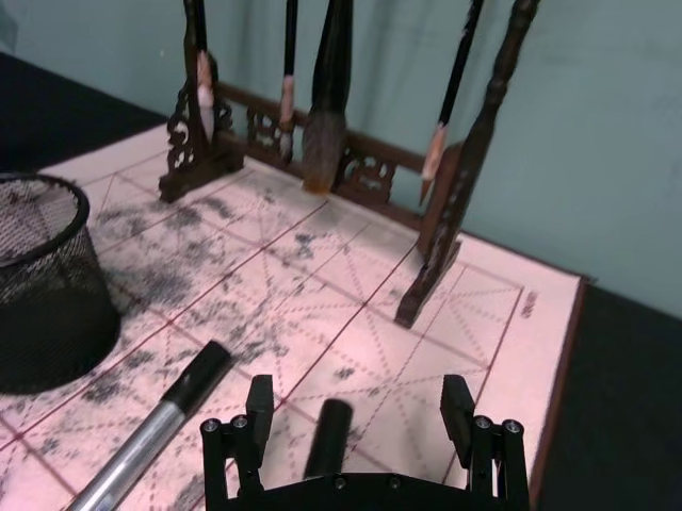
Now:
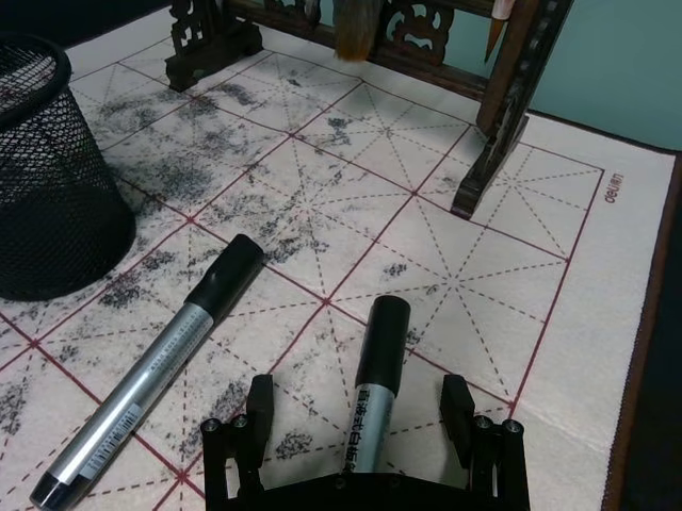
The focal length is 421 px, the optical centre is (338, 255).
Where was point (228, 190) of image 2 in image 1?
[205, 296]
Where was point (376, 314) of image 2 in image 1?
[324, 414]
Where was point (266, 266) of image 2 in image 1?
[234, 368]
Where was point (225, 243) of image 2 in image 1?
[199, 345]
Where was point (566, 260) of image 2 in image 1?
[487, 367]
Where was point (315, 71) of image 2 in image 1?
[287, 191]
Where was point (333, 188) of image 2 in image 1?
[295, 298]
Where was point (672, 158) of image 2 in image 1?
[577, 279]
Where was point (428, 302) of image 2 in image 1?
[370, 404]
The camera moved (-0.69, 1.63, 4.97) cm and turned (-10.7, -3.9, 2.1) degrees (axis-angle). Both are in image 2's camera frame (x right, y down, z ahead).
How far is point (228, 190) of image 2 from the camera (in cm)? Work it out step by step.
Match in image 1: (205, 296)
Lens distortion: small
With the camera's turn undone = (205, 296) rotated by (10.7, 3.9, -2.1) degrees = (236, 221)
Disparity in y = 221 - 190 = 31 px
Pixels from centre = 221 - 255 = -34 px
Depth = (focal length * move down - pixels from centre * move ahead) / disparity = (421 * 1.63 - (-34) * 4.97) / 31 = (686.23 - (-168.98)) / 31 = 855.21 / 31 = 27.6 cm
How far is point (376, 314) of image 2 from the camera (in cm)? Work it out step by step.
Match in image 1: (324, 414)
Lens distortion: small
With the camera's turn undone = (324, 414) rotated by (10.7, 3.9, -2.1) degrees = (357, 329)
Disparity in x = 357 - 376 = -19 px
Pixels from centre = 357 - 338 = 19 px
Depth = (focal length * move right - pixels from centre * move ahead) / disparity = (421 * (-0.69) - 19 * 4.97) / (-19) = (-290.49 - 94.43) / (-19) = -384.92 / (-19) = 20.3 cm
